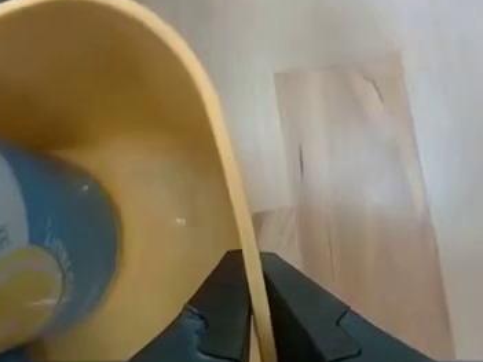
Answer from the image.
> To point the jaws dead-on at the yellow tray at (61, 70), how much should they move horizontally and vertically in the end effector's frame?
left: 0.050 m; up: 0.046 m
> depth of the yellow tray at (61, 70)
0.117 m
